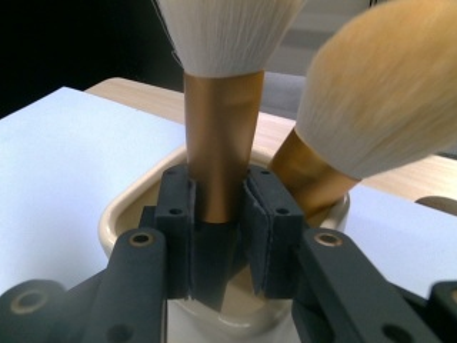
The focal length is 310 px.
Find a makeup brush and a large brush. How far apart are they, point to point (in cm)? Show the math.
Makeup brush: at (396, 100), depth ≈ 8.0 cm
Large brush: at (227, 32), depth ≈ 6.7 cm
Difference in the image plane ≈ 4.7 cm
Depth difference = 8.0 − 6.7 = 1.3 cm
Straight-line distance = √(difference in the image plane² + depth difference²) = √(4.7² + 1.3²) = 4.9 cm
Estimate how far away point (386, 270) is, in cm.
20.7
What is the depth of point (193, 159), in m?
0.08
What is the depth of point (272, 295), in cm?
7.7
